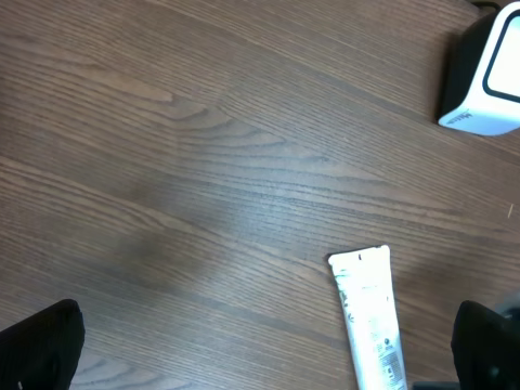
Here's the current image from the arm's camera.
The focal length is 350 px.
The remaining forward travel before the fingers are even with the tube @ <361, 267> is 25.9 centimetres.
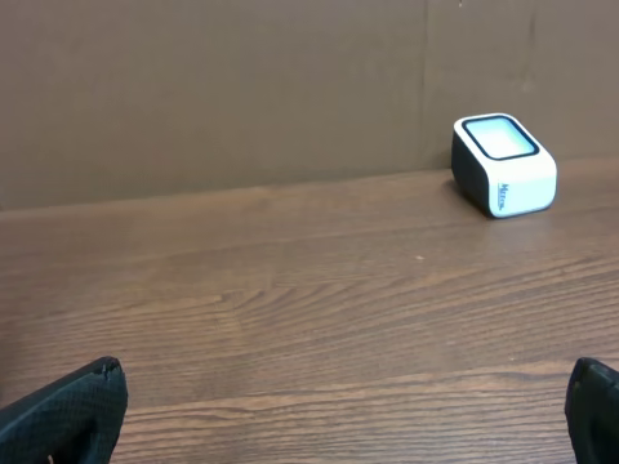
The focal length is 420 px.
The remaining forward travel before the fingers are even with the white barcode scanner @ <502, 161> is 39.2 centimetres.
